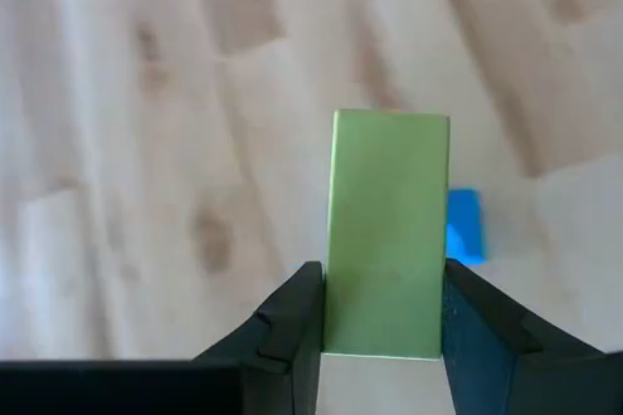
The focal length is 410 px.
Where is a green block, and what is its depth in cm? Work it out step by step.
Location: (392, 146)
Edge pixels: (381, 355), (392, 113)
Size in the image = sqrt((392 - 381)**2 + (355 - 113)**2) = 242 px
Actual size ~ 5.7 cm
Depth = focal length * actual size / size in the image = 410 * 5.7 / 242 = 9.7 cm
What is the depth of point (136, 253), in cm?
21.2
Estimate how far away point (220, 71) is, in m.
0.225
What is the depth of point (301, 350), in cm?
7.0
